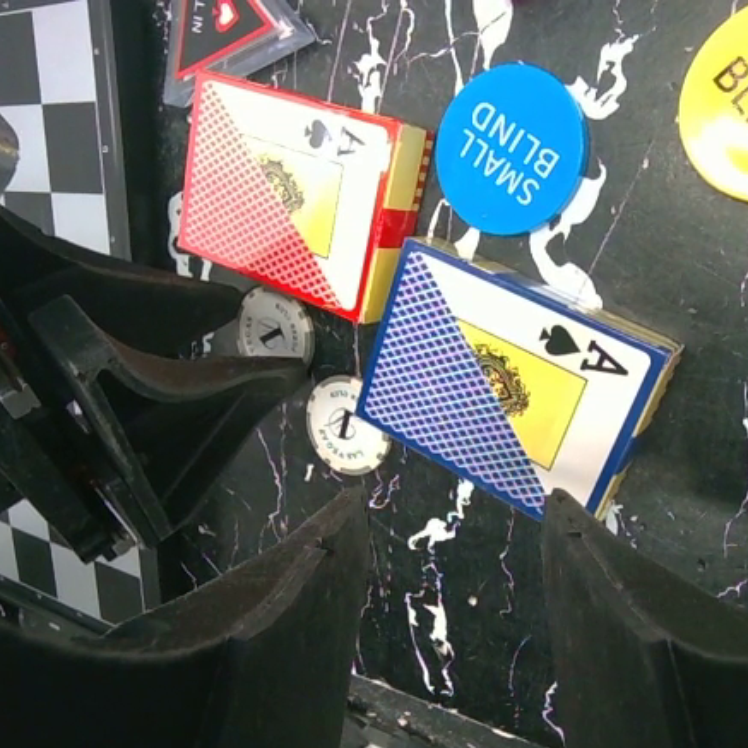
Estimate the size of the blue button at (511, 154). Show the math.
Physical size ≈ 5.0 cm
Edge pixels: (511, 64), (511, 233)
Size in the image = 233 − 64 = 169 px
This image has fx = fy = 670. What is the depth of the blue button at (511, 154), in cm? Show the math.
Depth = focal length × physical size ÷ size in the image = 670 × 5.0 ÷ 169 = 19.8 cm
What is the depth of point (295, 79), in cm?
24.3
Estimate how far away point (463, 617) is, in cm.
26.0
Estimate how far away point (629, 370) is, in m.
0.187
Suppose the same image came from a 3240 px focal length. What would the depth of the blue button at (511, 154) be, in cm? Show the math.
Depth = focal length × physical size ÷ size in the image = 3240 × 5.0 ÷ 169 = 95.9 cm
